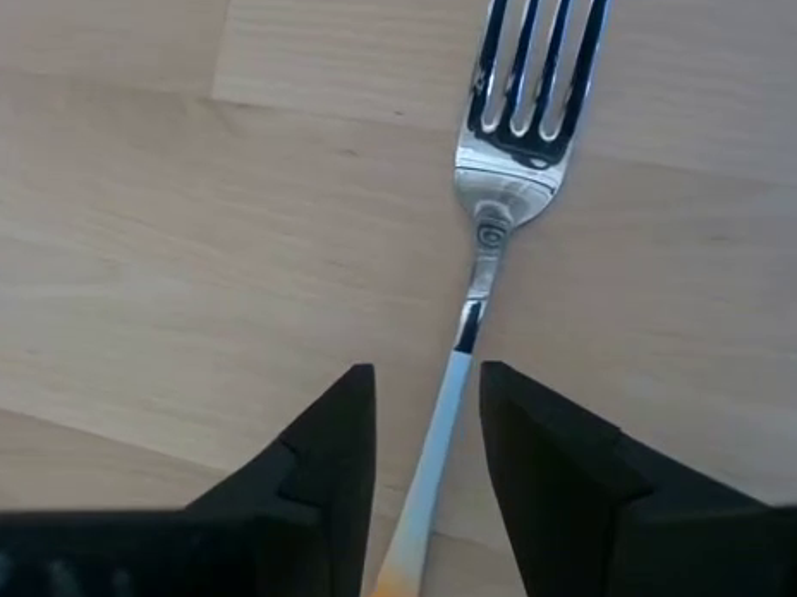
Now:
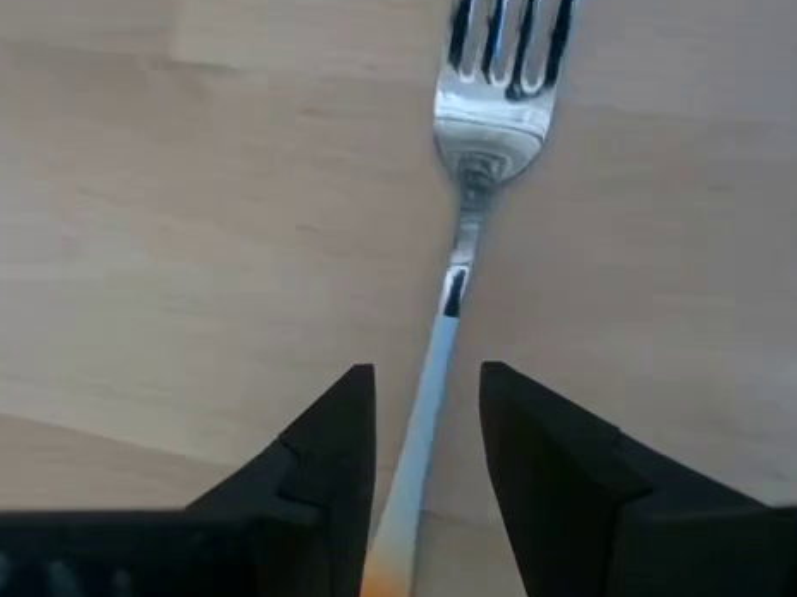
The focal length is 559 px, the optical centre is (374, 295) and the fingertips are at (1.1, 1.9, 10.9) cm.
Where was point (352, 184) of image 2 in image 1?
[376, 221]
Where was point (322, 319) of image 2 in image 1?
[340, 347]
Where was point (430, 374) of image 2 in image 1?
[443, 410]
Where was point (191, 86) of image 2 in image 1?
[227, 123]
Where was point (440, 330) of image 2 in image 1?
[455, 364]
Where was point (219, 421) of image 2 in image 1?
[239, 435]
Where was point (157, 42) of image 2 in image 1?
[195, 81]
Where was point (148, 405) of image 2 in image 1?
[174, 418]
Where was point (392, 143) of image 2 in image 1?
[415, 185]
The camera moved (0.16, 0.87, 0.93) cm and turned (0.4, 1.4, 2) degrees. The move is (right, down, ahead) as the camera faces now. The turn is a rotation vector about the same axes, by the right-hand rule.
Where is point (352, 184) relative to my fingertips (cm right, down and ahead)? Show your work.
In image 1: (376, 221)
Lens distortion: small
With the camera's turn undone = (376, 221) rotated by (-0.4, -1.4, -2) degrees = (360, 225)
Shift in y = 225 - 184 = 41 px
Pixels from centre = 225 - 295 = -70 px
Depth = (focal length · move down - pixels from centre · move ahead) / shift = (559 · 0.87 - (-70) · 0.93) / 41 = (486.33 - (-65.1)) / 41 = 551.43 / 41 = 13.4 cm
Right of the camera = (x - centre x) · depth / focal length = (352 - 374) · 13.4 / 559 = -0.5 cm
Down from the camera = (y - centre y) · depth / focal length = (184 - 295) · 13.4 / 559 = -2.7 cm
Offset = (right, down, depth) - fingertips = (-0.5, -2.7, 13.4) - (1.1, 1.9, 10.9) = (-1.6, -4.6, 2.5) cm
Between the fingers? no
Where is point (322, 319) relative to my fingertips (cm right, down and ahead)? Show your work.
In image 1: (340, 347)
Lens distortion: small
With the camera's turn undone = (340, 347) rotated by (-0.4, -1.4, -2) degrees = (328, 352)
Shift in y = 352 - 319 = 33 px
Pixels from centre = 352 - 295 = 57 px
Depth = (focal length · move down - pixels from centre · move ahead) / shift = (559 · 0.87 - 57 · 0.93) / 33 = (486.33 - 53.01) / 33 = 433.32 / 33 = 13.1 cm
Right of the camera = (x - centre x) · depth / focal length = (322 - 374) · 13.1 / 559 = -1.2 cm
Down from the camera = (y - centre y) · depth / focal length = (319 - 295) · 13.1 / 559 = 0.6 cm
Offset = (right, down, depth) - fingertips = (-1.2, 0.6, 13.1) - (1.1, 1.9, 10.9) = (-2.3, -1.3, 2.2) cm
Between the fingers? no
